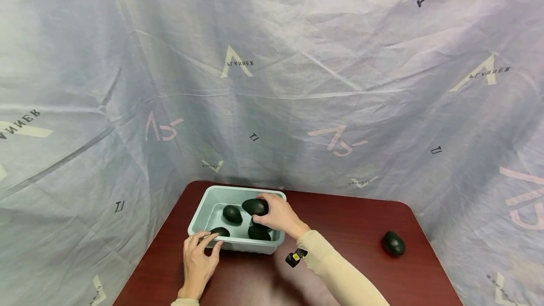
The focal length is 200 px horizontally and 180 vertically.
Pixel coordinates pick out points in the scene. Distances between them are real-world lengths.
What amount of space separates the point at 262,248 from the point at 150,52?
717 mm

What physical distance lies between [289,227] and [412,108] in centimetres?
49.9

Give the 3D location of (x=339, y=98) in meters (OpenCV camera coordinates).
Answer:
(0.186, -0.164, 0.548)

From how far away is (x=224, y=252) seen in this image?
0.693 meters

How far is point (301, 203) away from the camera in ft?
3.234

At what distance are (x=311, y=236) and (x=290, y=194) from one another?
0.563m

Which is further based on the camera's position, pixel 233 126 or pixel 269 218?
pixel 233 126

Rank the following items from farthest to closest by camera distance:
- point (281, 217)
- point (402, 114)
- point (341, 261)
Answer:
point (402, 114) > point (281, 217) > point (341, 261)

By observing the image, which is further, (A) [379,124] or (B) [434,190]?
(B) [434,190]

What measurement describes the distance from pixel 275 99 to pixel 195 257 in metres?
0.508

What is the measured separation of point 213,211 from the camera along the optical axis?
2.614 feet

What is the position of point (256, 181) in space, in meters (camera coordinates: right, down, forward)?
(-0.065, 0.145, 0.902)

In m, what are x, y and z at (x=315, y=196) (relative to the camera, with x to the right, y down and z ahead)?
(0.221, 0.239, 0.998)

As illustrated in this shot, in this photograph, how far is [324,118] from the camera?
1.940ft

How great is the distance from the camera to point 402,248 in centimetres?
68.7

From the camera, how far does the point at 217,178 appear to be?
3.044 feet

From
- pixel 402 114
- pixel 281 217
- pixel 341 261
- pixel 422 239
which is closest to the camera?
pixel 341 261

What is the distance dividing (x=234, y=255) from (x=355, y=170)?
551 mm

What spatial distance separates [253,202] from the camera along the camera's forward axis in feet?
1.953

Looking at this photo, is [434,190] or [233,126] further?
[434,190]

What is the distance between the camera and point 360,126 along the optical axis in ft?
1.974

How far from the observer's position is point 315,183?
867 mm

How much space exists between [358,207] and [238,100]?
755 millimetres
